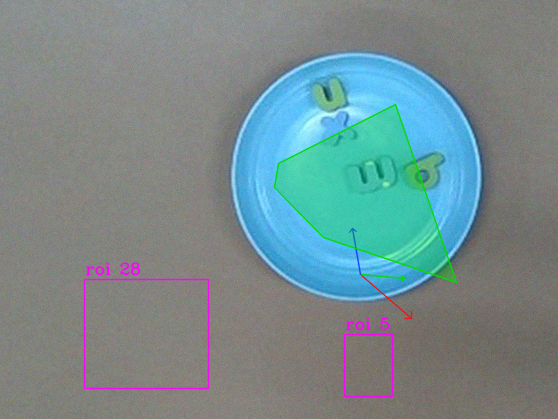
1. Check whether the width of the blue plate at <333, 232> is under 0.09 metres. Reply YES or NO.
NO.
